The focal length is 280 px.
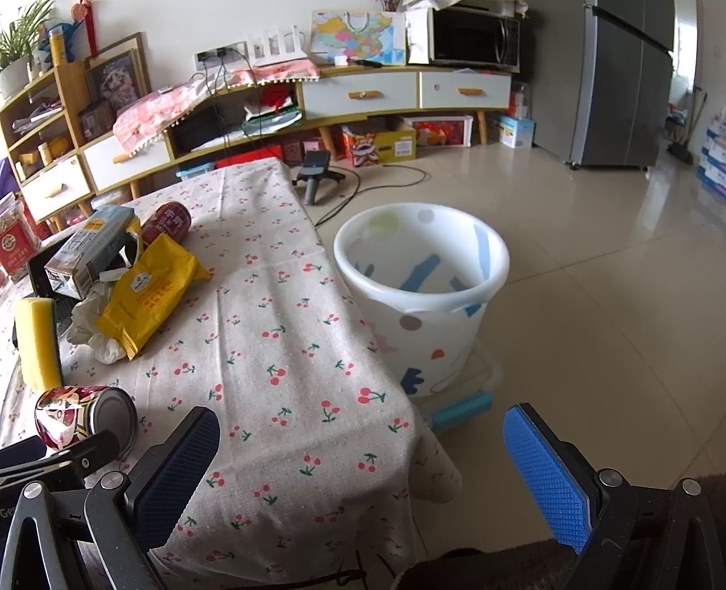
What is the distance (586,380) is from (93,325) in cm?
74.3

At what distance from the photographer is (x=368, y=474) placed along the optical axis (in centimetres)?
16.3

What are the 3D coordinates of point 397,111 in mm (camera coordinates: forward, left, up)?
(1162, -143, 794)

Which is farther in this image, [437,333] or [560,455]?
[437,333]

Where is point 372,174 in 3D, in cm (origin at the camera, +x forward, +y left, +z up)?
(115.6, -3.9, 48.8)

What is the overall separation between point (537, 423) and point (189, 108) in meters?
1.287

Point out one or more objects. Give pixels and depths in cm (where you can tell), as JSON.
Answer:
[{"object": "sideboard", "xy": [363, 98], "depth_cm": 108.9}, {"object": "white patterned bin", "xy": [420, 291]}]

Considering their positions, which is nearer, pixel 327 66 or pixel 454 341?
pixel 454 341

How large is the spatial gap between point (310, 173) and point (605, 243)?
1002mm

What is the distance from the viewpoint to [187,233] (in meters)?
0.354

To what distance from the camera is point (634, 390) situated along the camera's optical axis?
1.554ft

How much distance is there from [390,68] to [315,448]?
4.407 ft

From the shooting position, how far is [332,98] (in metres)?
1.058

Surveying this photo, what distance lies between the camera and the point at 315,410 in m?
0.194

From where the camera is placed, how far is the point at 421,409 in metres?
0.382

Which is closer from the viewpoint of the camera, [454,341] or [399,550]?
[399,550]

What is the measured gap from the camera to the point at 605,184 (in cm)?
125.1

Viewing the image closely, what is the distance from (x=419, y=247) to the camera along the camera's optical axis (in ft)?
1.386
